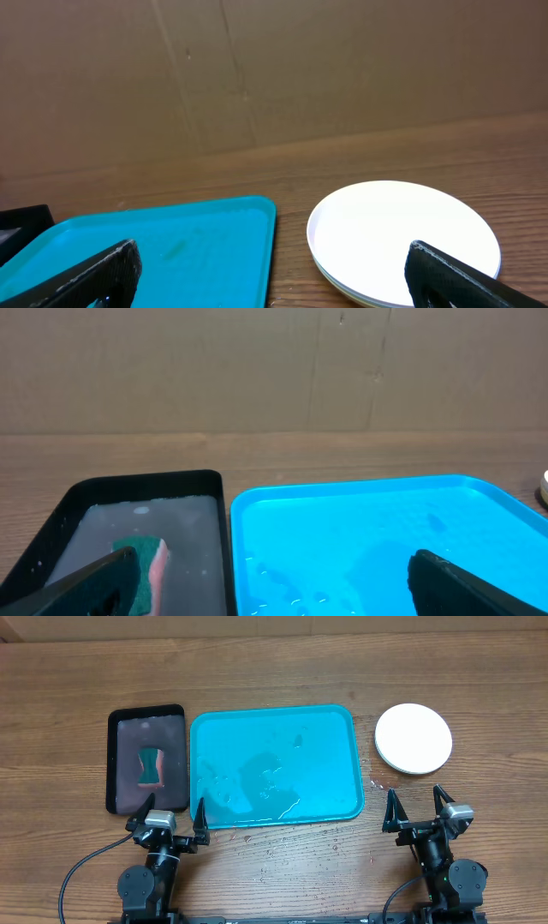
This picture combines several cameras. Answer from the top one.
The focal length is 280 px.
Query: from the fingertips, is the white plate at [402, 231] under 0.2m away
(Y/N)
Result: N.
